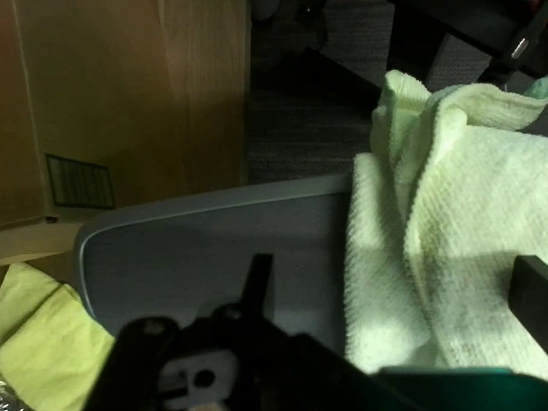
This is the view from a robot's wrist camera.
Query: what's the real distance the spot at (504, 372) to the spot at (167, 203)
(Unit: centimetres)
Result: 16cm
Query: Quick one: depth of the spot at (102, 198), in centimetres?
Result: 38cm
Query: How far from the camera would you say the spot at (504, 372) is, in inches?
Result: 4in
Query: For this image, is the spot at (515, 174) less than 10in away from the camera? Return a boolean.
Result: true
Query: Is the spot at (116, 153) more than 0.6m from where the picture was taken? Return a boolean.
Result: false
